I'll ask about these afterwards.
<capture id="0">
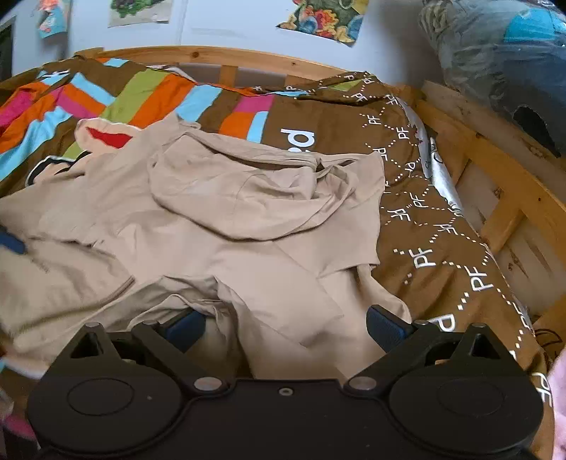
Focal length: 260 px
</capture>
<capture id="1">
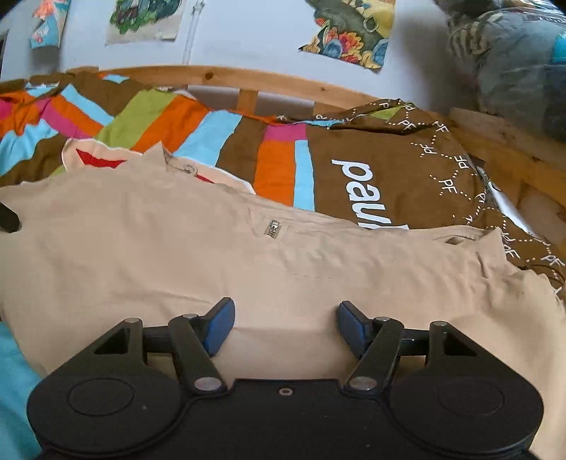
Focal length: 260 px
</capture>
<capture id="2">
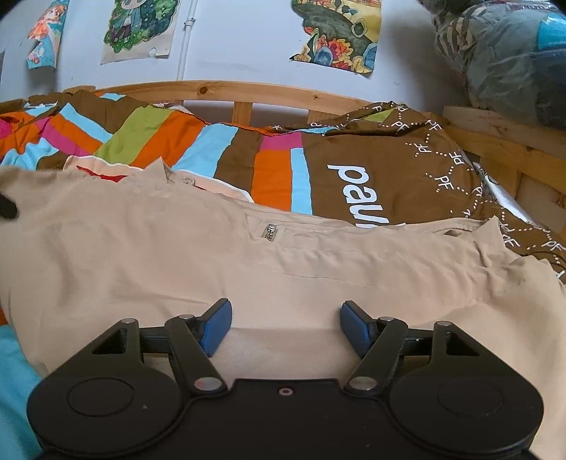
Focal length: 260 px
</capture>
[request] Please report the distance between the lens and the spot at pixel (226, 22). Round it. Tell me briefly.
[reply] 52 centimeters, roughly.
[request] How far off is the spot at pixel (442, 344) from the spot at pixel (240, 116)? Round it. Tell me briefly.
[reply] Somewhere around 65 centimeters.
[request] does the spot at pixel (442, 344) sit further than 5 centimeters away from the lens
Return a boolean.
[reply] True
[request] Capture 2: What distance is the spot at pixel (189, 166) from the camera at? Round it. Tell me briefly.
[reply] Depth: 42 centimeters.
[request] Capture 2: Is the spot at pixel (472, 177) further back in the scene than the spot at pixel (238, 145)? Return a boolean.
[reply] False
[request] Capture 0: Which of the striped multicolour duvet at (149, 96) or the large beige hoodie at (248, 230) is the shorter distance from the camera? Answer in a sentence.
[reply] The large beige hoodie is nearer.
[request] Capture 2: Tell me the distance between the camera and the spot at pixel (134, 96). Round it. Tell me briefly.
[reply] Depth: 54 centimeters.
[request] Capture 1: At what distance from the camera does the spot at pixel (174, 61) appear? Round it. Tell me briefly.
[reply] 55 centimeters.
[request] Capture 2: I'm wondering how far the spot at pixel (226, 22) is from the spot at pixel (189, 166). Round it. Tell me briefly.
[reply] Close to 49 centimeters.
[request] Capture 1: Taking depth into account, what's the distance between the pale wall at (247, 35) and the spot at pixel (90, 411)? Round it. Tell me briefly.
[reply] Roughly 77 centimeters in a straight line.
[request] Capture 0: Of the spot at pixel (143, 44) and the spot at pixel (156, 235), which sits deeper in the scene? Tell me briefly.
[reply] Farther: the spot at pixel (143, 44)
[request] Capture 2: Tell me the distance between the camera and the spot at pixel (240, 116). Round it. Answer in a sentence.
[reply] It's 60 centimeters away.
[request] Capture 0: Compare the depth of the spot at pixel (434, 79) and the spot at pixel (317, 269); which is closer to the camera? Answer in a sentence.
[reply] The spot at pixel (317, 269) is the nearer one.
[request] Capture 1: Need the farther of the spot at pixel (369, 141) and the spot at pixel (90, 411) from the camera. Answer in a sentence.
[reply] I'd go with the spot at pixel (369, 141).
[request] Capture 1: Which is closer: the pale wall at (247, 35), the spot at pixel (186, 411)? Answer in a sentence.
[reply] The nearer one is the spot at pixel (186, 411).
